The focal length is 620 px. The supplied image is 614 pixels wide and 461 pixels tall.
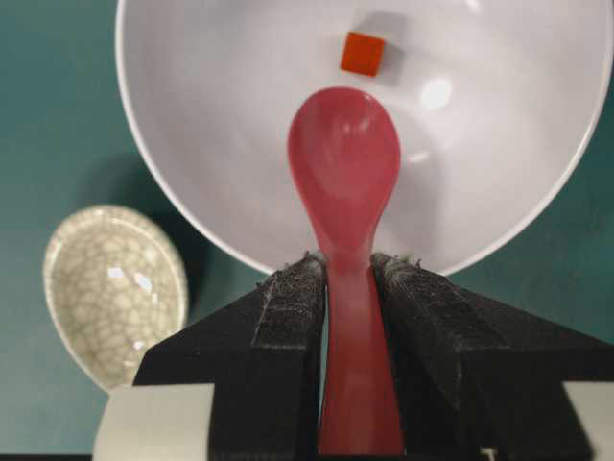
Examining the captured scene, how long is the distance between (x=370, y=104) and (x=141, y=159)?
0.401ft

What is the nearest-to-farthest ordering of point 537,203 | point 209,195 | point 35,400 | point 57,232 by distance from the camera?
1. point 537,203
2. point 209,195
3. point 57,232
4. point 35,400

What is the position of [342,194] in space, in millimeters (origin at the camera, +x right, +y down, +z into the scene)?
(11, -13, 181)

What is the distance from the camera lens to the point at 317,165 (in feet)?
0.61

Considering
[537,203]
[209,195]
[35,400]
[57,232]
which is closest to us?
[537,203]

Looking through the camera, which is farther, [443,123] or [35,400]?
[35,400]

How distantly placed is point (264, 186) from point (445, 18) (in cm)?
9.2

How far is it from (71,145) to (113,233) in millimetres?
45

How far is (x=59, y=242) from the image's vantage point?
260 millimetres

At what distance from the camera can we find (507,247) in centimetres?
26.7

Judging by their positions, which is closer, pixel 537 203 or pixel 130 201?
pixel 537 203

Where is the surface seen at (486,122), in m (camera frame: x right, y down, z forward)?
(0.067, -0.042, 0.227)

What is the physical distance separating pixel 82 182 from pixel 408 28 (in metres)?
0.15

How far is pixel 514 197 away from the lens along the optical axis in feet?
0.67

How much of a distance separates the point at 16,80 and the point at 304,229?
146 mm

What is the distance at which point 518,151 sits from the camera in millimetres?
212

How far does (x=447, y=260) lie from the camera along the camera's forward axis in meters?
0.21

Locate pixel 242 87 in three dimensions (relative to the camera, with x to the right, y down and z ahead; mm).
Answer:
(-24, -58, 241)

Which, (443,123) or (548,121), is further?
(443,123)

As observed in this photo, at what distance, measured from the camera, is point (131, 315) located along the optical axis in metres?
0.29

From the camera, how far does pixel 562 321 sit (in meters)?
0.27

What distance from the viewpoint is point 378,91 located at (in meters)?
0.25
